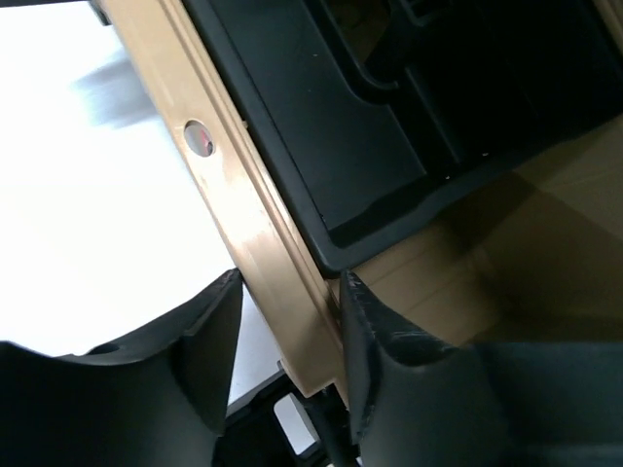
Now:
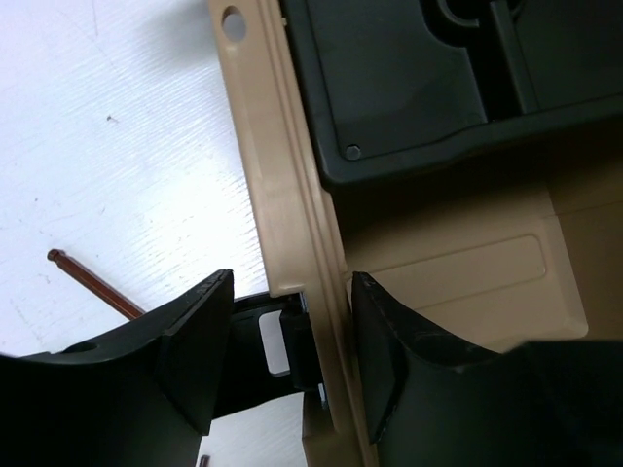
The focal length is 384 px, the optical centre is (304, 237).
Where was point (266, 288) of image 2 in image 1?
hidden
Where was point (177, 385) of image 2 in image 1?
on the gripper
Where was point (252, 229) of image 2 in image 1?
hidden
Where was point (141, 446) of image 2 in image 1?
on the gripper
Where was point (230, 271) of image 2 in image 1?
on the gripper
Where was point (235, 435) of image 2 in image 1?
out of view
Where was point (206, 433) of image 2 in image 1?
on the gripper
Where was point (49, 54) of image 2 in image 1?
out of view
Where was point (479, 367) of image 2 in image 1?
on the gripper
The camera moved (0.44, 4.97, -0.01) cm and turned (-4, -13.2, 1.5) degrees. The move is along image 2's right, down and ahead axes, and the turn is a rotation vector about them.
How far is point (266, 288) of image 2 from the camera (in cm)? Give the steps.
Match in image 1: hidden, so can't triangulate
Estimated depth ≈ 30.4 cm
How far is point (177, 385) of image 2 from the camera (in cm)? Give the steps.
Match in image 1: it moves with the camera, so can't triangulate
Estimated depth ≈ 8.6 cm
